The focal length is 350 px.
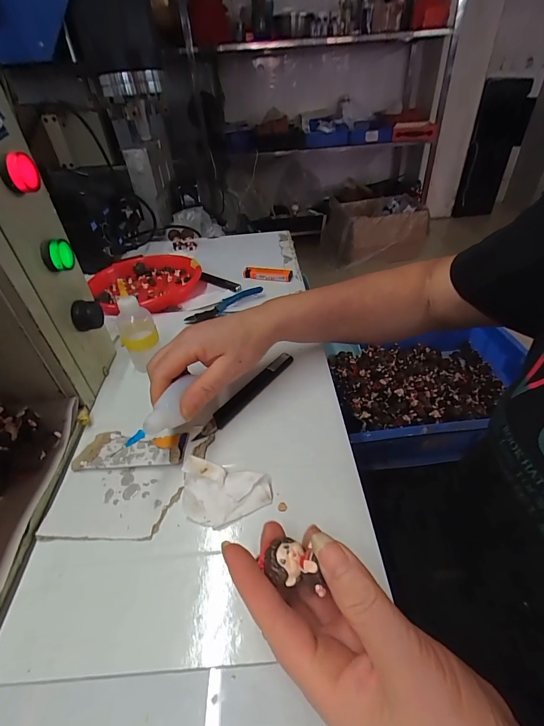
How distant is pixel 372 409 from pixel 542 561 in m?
0.565

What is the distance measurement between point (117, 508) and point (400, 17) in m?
2.348

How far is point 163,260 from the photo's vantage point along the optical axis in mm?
603

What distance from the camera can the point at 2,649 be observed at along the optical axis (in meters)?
0.216

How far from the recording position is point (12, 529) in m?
0.262

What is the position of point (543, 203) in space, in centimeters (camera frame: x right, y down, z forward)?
(20.3, -11.9, 26.3)

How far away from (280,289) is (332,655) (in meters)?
0.464

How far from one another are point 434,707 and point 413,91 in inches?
103.29

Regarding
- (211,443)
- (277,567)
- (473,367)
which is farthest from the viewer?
(473,367)

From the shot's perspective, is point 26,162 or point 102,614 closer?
point 102,614

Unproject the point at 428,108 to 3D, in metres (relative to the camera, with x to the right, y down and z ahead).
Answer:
(0.901, -1.468, 2.024)

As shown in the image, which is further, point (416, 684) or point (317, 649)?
point (317, 649)

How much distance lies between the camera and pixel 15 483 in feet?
0.923

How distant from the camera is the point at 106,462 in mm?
305

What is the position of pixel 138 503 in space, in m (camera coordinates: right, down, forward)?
(-0.107, 0.112, 0.280)

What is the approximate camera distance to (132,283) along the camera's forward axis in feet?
1.898

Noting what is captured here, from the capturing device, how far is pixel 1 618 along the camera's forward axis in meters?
0.228

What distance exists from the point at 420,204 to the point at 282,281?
210.4 cm

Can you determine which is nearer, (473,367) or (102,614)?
(102,614)

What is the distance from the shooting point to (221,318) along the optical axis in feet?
1.052

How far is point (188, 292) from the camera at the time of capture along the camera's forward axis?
534mm

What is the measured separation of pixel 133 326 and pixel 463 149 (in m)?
2.743

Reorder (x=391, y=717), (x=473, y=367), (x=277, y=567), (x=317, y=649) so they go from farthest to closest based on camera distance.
1. (x=473, y=367)
2. (x=277, y=567)
3. (x=317, y=649)
4. (x=391, y=717)
